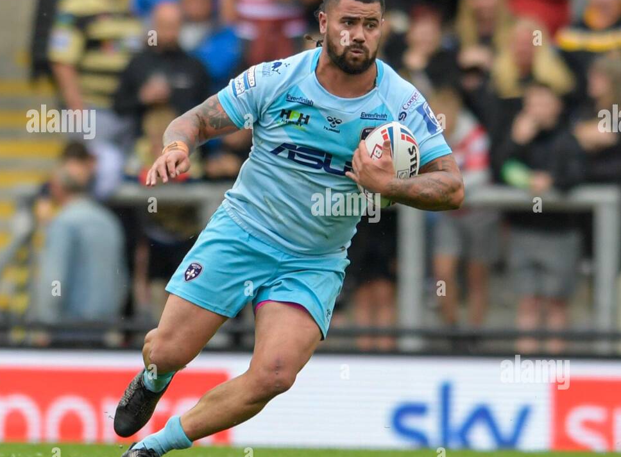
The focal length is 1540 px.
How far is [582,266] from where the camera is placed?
12.5 meters

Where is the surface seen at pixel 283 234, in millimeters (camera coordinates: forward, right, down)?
(7794, -134, 31)

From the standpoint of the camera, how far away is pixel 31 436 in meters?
12.2

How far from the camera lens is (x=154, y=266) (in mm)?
12664

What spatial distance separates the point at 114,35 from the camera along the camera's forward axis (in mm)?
13817

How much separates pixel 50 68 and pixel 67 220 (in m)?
2.66

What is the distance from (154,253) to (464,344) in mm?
2633

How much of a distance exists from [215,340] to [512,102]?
315 centimetres

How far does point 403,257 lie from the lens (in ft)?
41.1

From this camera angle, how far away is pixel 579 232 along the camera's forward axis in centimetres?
1254

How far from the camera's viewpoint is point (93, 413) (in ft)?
40.3

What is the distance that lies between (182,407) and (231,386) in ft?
15.4

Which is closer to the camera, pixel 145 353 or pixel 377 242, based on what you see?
pixel 145 353

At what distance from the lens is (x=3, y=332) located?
41.5ft

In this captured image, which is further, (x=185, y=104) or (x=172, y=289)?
(x=185, y=104)

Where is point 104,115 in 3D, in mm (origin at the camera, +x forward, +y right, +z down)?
(13471, -1796, -986)

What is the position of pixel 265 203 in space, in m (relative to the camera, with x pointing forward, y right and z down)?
(7.84, -0.23, -0.13)

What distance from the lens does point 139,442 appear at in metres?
7.72

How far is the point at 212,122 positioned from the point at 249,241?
2.06ft

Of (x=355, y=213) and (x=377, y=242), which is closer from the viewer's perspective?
(x=355, y=213)

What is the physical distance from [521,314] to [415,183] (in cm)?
544
